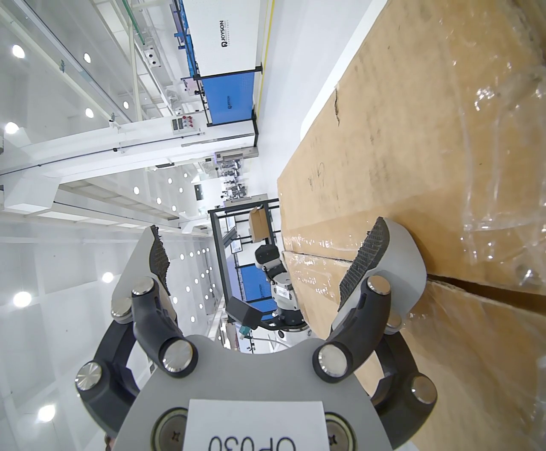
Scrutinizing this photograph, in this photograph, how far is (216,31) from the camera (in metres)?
2.630

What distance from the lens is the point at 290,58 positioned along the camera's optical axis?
2.149 meters

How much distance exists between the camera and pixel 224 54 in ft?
9.868

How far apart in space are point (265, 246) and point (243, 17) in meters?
3.432

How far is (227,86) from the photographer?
370.5 centimetres

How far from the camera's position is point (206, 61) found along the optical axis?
3.064 meters

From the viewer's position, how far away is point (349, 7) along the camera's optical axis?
1129mm

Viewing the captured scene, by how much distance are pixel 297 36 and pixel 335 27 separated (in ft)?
2.429

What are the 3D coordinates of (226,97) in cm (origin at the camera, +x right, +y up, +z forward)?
(-75.1, 241.5, 396.2)

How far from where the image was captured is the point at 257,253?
42.8cm

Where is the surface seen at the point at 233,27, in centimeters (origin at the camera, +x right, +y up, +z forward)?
(-41.6, 262.0, 262.6)

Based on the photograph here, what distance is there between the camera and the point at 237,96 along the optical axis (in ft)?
13.124

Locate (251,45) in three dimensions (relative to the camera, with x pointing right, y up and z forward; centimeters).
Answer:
(-19.3, 264.4, 294.8)

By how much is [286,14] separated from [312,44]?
2.340 feet
